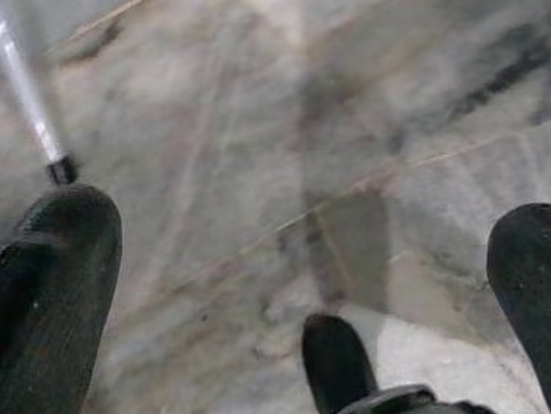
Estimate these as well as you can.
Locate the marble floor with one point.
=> (274, 71)
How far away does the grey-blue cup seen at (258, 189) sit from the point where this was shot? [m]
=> not in view
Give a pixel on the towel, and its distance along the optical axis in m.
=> not in frame
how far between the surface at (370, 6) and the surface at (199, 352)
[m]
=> ~0.428 m
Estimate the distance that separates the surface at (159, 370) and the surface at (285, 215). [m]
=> ~0.213 m
